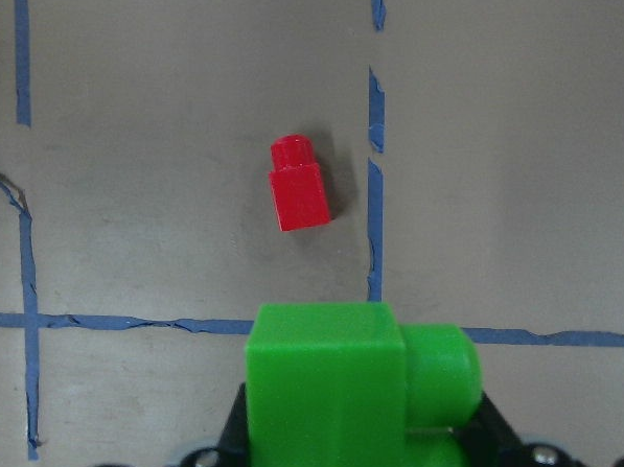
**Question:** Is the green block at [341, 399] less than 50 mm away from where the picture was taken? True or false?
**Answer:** false

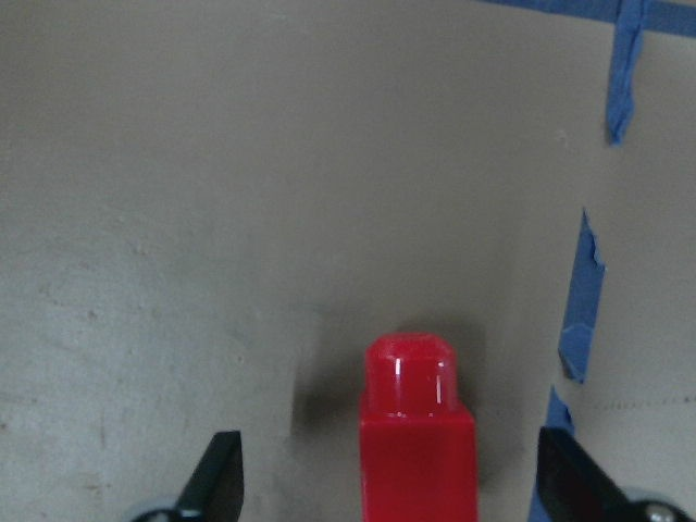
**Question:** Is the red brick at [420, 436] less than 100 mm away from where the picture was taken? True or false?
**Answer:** false

